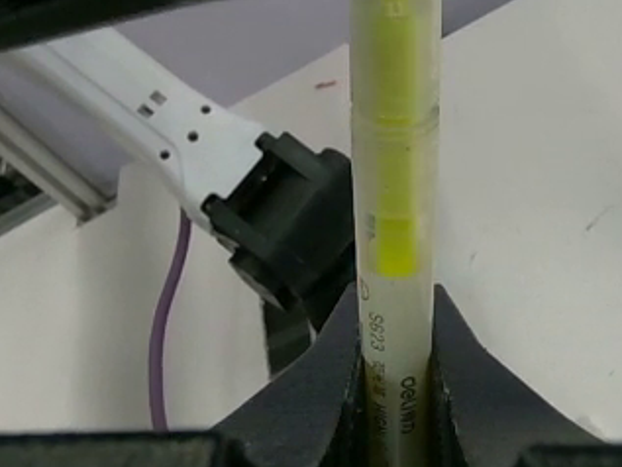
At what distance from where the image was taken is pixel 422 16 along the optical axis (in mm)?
73

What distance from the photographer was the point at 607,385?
41.8cm

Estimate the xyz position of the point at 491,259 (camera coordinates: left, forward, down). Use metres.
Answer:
(-0.121, 0.510, 0.018)

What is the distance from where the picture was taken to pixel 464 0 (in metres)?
0.703

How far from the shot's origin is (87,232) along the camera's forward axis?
0.777 metres

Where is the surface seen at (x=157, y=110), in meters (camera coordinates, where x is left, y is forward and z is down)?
(0.084, 0.438, -0.068)

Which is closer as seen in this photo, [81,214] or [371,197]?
[371,197]

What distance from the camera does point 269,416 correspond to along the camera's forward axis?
8.8 centimetres

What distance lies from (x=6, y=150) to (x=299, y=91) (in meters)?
0.269

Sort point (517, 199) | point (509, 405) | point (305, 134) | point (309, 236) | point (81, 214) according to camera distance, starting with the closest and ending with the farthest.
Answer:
point (509, 405) → point (309, 236) → point (517, 199) → point (305, 134) → point (81, 214)

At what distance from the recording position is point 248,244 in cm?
42.9

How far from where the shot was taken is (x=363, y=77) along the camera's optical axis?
0.257 feet

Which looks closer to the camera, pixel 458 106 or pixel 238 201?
pixel 238 201

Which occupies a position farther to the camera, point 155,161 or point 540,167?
point 540,167

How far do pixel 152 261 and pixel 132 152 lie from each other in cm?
26.0

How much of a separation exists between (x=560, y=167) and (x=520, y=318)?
119 millimetres

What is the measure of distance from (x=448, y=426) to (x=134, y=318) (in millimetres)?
606

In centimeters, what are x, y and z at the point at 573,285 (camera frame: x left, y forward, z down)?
(-16.2, 46.4, 3.2)

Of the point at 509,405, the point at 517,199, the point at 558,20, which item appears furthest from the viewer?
the point at 558,20

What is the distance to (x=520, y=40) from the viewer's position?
0.618 metres

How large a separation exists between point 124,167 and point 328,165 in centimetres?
41.9

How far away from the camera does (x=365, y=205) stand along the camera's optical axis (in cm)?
8.9

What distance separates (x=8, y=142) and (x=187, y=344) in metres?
0.270
